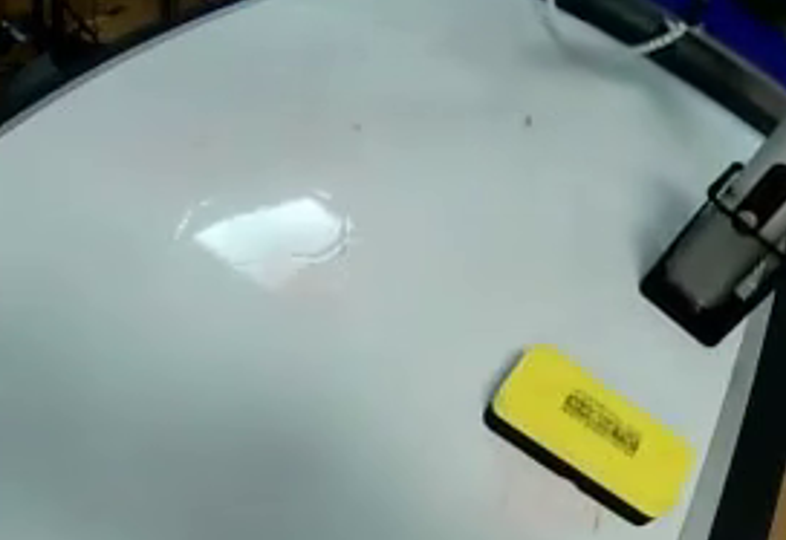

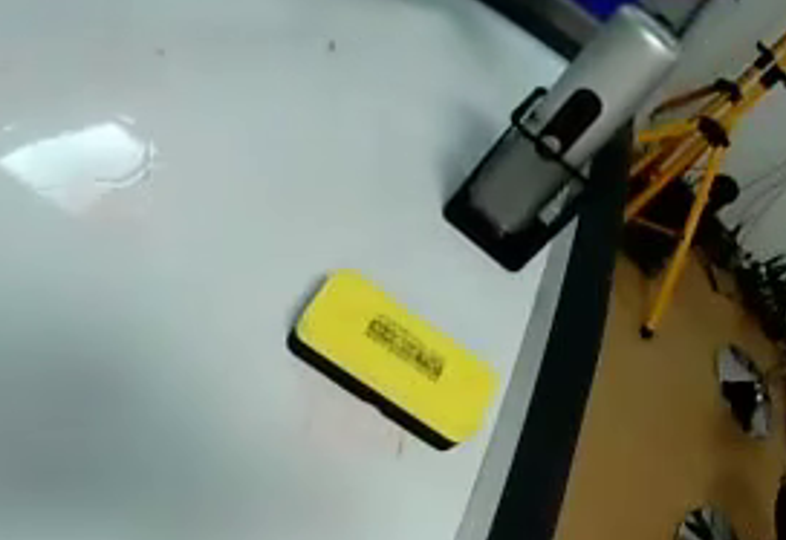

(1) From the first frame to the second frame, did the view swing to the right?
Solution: Yes.
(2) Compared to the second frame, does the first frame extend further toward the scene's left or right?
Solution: Left.
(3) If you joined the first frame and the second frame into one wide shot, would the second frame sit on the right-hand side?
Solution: Yes.
